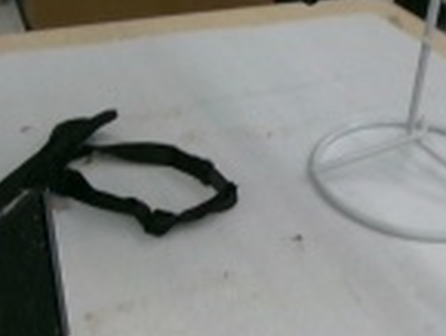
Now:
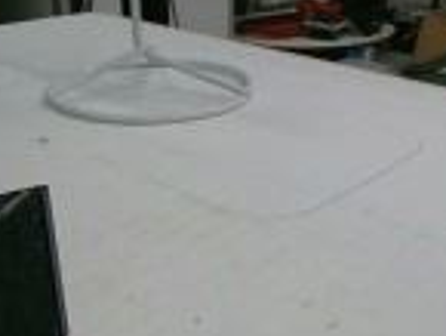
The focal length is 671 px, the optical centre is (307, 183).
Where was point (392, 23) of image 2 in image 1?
out of view
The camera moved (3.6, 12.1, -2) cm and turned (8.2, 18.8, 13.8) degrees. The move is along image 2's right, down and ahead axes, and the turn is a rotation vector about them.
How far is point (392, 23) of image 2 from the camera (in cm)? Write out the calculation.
In image 1: out of view, so can't triangulate
Depth ≈ 327.2 cm
